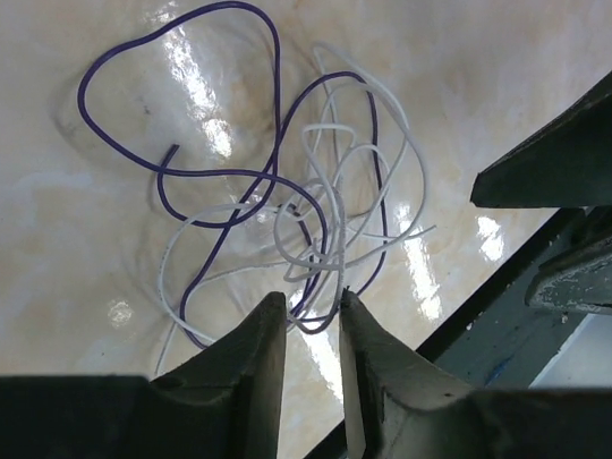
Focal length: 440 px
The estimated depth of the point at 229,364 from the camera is 8 centimeters.
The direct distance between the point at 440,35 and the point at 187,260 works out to 16 centimeters.
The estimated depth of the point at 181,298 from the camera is 17 centimeters.
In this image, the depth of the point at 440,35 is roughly 22 centimeters.
